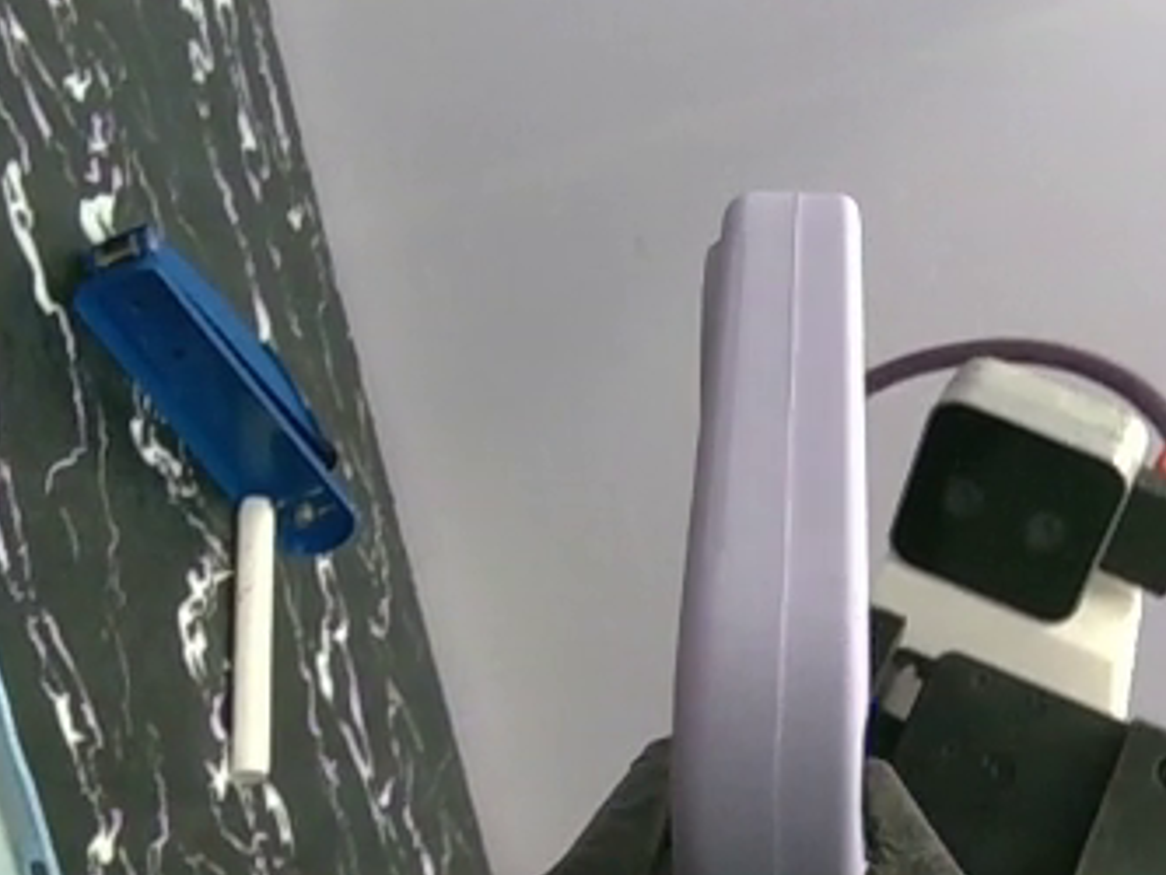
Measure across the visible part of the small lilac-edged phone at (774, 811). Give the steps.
True span ≈ 1.2 cm
Edges: (675, 809), (861, 813)
Span in pixels = √((861 − 675)² + (813 − 809)²) = 186 px
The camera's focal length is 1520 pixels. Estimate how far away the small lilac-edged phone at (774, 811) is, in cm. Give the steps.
Distance = focal length × true span / span in pixels = 1520 × 1.2 / 186 = 9.8 cm
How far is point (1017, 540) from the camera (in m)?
0.300
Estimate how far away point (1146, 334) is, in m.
0.785
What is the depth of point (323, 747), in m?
0.621
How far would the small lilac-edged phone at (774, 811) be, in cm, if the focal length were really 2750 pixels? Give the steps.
Distance = focal length × true span / span in pixels = 2750 × 1.2 / 186 = 17.7 cm
